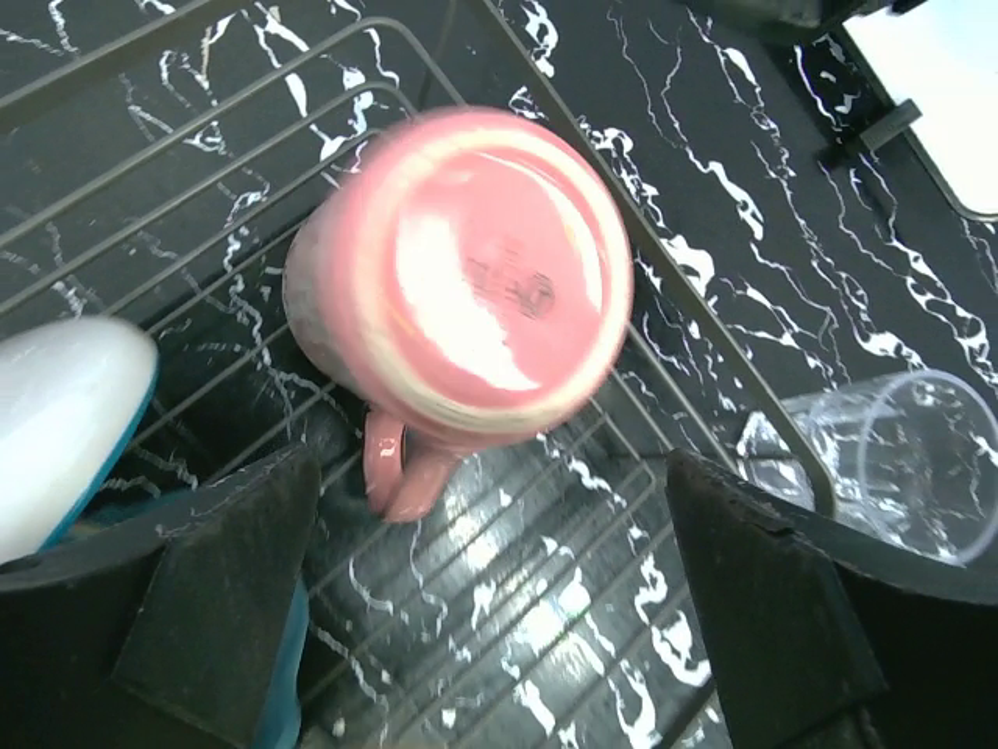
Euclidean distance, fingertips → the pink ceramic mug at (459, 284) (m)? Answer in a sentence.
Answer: The pink ceramic mug at (459, 284) lies roughly 0.043 m from the fingertips.
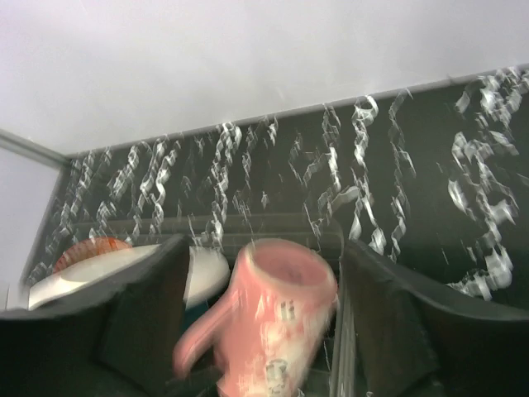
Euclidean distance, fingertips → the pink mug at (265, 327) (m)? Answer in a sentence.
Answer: The pink mug at (265, 327) lies roughly 0.109 m from the fingertips.
